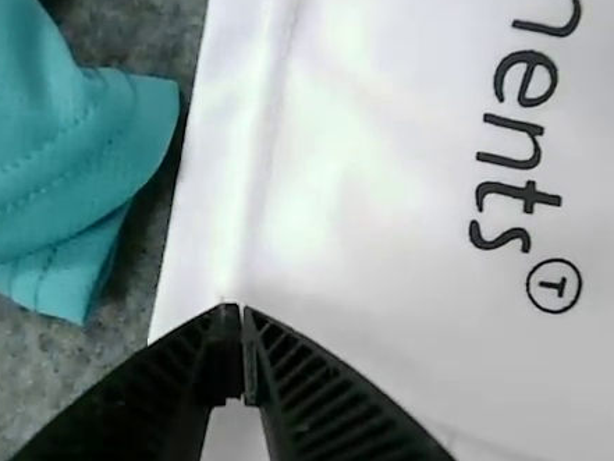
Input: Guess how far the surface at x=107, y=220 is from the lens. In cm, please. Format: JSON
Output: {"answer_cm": 12.9}
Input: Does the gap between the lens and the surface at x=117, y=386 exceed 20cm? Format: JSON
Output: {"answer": false}
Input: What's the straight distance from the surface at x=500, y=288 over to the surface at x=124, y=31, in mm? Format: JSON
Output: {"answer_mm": 100}
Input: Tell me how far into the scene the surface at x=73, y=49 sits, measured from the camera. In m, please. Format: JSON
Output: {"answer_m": 0.140}
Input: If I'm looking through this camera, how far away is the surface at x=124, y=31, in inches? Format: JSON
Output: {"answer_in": 5.5}
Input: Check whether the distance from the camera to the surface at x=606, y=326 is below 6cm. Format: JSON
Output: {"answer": false}
